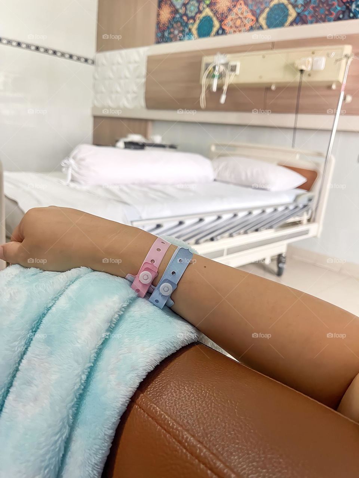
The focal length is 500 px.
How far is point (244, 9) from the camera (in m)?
3.217
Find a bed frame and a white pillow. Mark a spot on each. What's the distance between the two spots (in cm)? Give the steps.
Bed frame: at (256, 222), depth ≈ 251.7 cm
White pillow: at (136, 165), depth ≈ 260.4 cm
Difference in the image plane ≈ 68.8 cm
Depth difference = 260.4 − 251.7 = 8.7 cm
Total distance = √(difference in the image plane² + depth difference²) = √(68.8² + 8.7²) = 69.3 cm
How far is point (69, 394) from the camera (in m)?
1.016
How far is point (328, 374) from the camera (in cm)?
105.7
